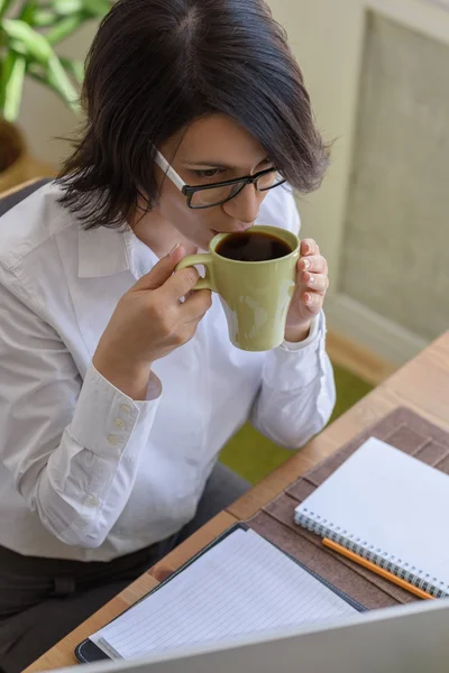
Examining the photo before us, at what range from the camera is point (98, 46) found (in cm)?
109

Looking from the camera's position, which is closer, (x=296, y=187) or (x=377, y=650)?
(x=377, y=650)

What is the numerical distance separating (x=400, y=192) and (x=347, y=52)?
1.13 feet

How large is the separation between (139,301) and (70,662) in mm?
385

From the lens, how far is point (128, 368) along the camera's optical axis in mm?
1082

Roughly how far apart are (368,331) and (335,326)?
11cm

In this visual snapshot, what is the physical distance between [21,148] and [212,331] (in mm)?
1410

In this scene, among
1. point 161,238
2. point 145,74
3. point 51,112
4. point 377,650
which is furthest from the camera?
point 51,112

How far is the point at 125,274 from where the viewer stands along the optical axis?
47.8 inches

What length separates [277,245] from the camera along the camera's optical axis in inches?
41.5

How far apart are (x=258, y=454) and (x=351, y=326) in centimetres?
48

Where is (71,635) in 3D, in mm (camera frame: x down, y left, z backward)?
(321, 164, -1034)

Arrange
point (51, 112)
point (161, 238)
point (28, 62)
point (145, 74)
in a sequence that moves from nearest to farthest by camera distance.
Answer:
point (145, 74), point (161, 238), point (28, 62), point (51, 112)

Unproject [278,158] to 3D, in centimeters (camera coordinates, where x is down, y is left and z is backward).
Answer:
(-20, -6, -106)

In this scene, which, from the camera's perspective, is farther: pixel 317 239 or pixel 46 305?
pixel 317 239

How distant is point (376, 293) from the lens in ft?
8.17

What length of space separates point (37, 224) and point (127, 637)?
511 millimetres

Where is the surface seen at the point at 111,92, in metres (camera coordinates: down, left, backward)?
(-0.27, 0.12, -1.07)

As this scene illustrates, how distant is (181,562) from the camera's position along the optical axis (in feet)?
3.68

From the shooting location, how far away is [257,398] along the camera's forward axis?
142cm

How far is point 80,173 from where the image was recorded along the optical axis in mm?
1205

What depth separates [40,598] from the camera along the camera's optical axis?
1358 millimetres

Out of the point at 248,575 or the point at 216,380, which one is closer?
the point at 248,575
